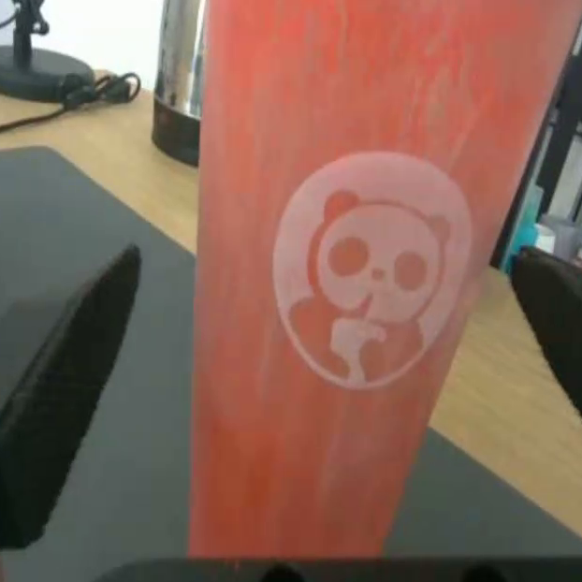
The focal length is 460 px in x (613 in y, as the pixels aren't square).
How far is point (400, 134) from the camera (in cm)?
8.0
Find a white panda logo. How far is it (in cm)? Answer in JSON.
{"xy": [374, 238], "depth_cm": 8.7}
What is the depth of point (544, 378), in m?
0.337
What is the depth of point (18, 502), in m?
0.074
